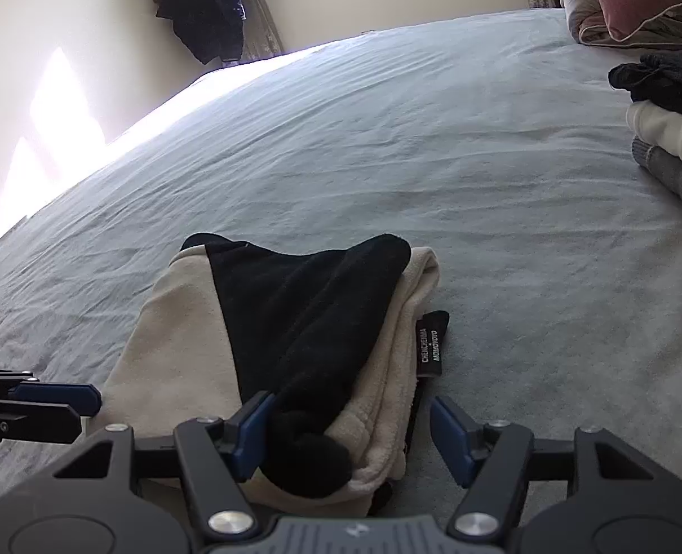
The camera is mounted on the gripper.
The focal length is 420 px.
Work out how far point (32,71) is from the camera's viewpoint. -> 145.8 cm.
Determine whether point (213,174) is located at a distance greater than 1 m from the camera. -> No.
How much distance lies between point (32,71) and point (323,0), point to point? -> 174.2 cm.
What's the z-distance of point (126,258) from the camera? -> 47.3 cm.
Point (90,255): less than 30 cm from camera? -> No.
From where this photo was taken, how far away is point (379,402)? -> 13.8 cm.
